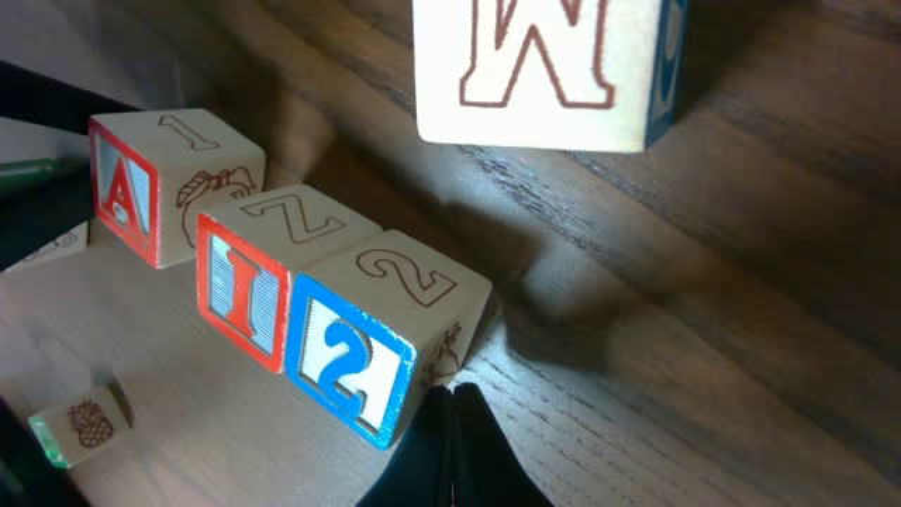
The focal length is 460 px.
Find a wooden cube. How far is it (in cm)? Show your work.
Location: (176, 164)
Edge pixels: (95, 193), (262, 182)
Apparent span = sqrt((262 - 95)^2 + (193 - 182)^2) = 167 px
True span: about 4.2 cm
Depth = focal length * true span / apparent span = 460 * 4.2 / 167 = 11.6 cm
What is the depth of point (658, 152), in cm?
7.7
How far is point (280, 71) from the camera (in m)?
0.113
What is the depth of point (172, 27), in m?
0.129
